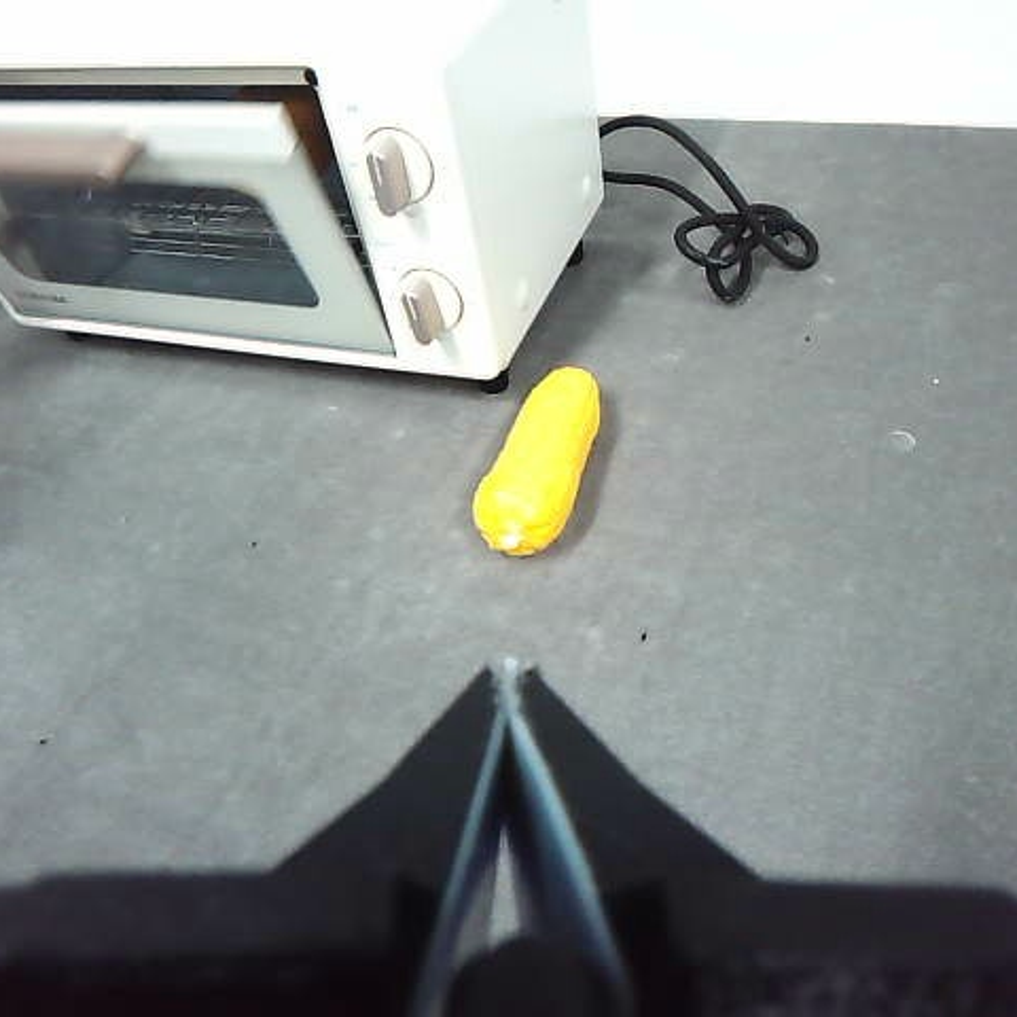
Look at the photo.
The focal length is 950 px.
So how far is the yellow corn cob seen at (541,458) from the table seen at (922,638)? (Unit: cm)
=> 18.8cm
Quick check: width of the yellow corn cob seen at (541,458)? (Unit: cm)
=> 4.4cm
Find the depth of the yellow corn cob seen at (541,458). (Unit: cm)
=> 46.6cm
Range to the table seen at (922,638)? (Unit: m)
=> 0.406m
